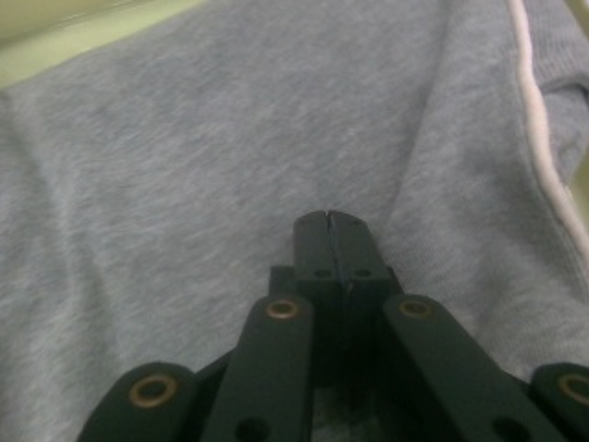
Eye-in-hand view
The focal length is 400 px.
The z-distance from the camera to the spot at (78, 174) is 11 centimeters.
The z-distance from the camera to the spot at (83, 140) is 11 centimeters.
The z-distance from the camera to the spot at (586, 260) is 9 centimeters.
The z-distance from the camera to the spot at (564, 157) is 9 centimeters.
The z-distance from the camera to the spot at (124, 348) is 9 centimeters.
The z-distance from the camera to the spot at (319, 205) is 11 centimeters.
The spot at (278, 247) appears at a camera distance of 10 centimeters.
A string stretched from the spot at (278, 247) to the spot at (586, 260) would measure 7 centimeters.
